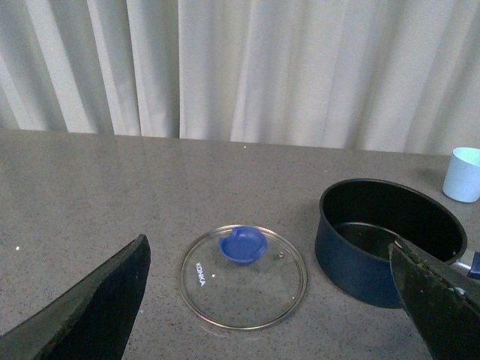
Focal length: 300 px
breadth of the lid: 16.5 cm
measured depth of the lid: 38.8 cm
